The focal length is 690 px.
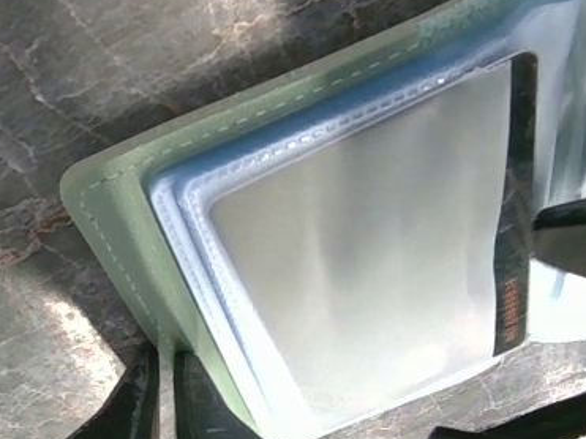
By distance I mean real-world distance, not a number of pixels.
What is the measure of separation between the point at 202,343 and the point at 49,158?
0.174ft

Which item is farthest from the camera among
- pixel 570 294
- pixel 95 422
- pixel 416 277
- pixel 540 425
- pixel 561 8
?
pixel 540 425

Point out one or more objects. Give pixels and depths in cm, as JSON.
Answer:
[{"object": "black credit card", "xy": [518, 185], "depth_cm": 13.7}]

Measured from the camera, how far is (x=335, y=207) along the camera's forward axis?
12.4 centimetres

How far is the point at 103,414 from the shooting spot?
9.9 cm

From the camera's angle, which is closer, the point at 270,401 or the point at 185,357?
the point at 185,357

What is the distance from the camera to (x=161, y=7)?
9.5 cm

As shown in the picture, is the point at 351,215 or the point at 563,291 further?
the point at 563,291

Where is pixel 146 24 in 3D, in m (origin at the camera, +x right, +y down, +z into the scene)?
(-0.021, -0.027, 0.096)

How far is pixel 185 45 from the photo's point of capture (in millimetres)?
100

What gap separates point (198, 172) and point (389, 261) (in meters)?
0.05

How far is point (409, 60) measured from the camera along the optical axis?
115 millimetres

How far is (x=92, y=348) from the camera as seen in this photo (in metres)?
0.14

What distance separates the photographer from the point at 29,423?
14.4cm

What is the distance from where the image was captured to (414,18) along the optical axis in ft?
0.37

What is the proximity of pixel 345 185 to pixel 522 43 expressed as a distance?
35 millimetres

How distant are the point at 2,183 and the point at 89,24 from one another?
0.096 ft

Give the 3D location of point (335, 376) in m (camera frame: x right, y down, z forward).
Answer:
(0.009, 0.036, 0.157)
